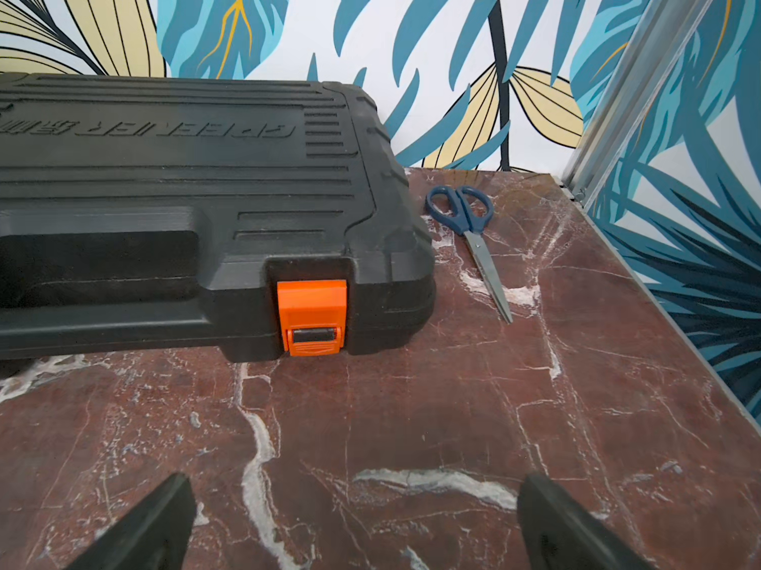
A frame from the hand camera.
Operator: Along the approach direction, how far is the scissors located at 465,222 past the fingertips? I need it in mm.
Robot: 256 millimeters
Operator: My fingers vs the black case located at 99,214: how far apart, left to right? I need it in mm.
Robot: 140 millimeters left
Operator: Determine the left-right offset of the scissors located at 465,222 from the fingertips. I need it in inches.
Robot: 4.0 inches right
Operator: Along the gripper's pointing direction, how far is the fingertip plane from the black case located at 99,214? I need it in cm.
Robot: 12.0 centimeters
